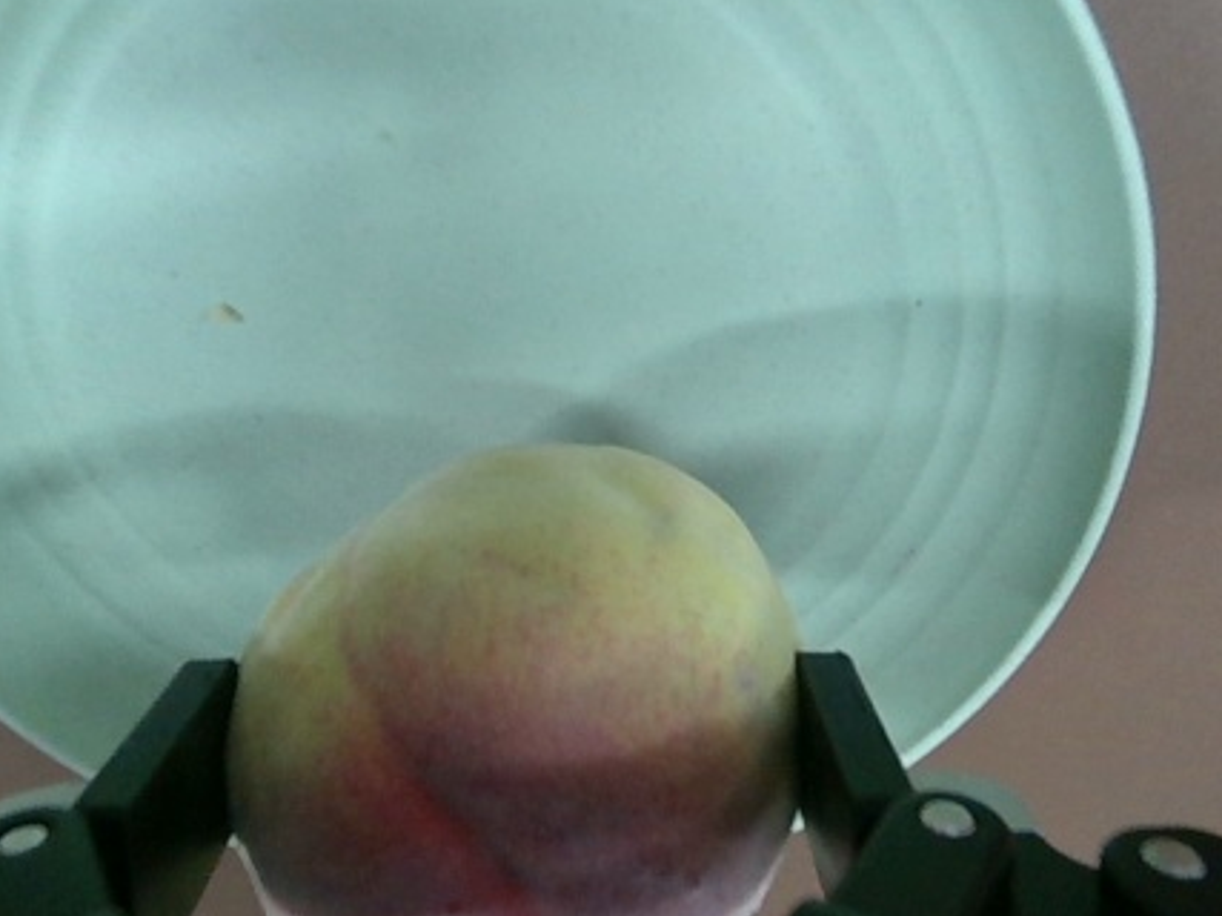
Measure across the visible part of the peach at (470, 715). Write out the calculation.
Physical span: about 7.1 cm
Opposite edges: (236, 715), (794, 715)
Apparent span = 794 - 236 = 558 px
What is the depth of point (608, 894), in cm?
12.6
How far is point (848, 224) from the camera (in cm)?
17.4
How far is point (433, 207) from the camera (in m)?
0.180
